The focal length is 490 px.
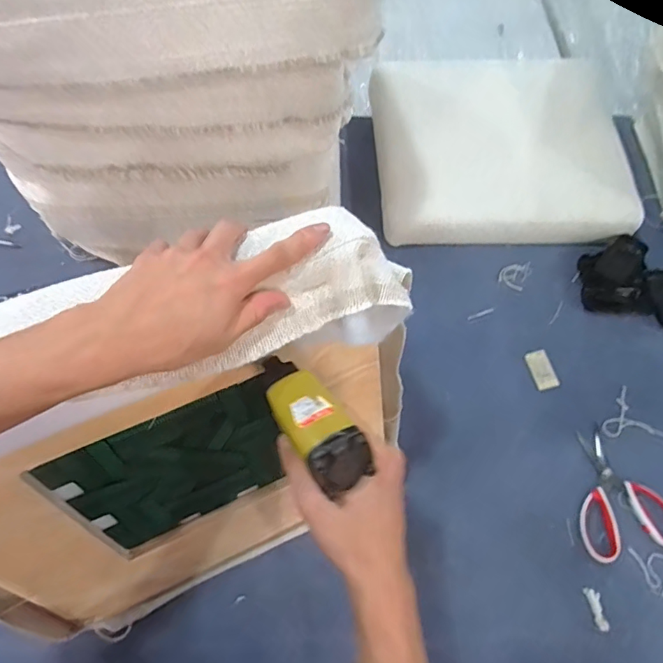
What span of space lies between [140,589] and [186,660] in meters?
0.113

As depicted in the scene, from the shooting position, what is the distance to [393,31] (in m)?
1.369

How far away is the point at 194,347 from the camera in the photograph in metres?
0.340

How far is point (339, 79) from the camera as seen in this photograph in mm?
607

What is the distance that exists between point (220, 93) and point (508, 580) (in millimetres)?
718

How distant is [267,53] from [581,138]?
0.679 m

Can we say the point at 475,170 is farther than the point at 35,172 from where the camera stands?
Yes

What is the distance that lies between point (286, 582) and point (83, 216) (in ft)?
1.972

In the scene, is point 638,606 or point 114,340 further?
point 638,606

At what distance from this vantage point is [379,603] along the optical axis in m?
0.341

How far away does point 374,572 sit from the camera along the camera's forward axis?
346 mm

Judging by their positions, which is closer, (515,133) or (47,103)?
(47,103)

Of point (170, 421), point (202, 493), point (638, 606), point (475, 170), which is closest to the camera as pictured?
point (170, 421)

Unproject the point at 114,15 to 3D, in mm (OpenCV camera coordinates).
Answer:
(-200, -292, 455)

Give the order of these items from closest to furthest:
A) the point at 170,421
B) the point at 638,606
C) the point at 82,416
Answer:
the point at 82,416 < the point at 170,421 < the point at 638,606

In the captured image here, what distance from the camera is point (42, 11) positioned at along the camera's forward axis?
439 mm

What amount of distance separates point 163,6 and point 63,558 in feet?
1.812

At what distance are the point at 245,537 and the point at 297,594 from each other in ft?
0.370

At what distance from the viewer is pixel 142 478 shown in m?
0.496

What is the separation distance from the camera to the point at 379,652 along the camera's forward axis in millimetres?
333

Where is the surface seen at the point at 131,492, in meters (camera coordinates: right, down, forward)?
(-0.205, 0.165, 0.506)

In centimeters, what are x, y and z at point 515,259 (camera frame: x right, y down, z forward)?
(32.4, -12.7, 86.8)

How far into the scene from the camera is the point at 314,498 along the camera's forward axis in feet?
1.155
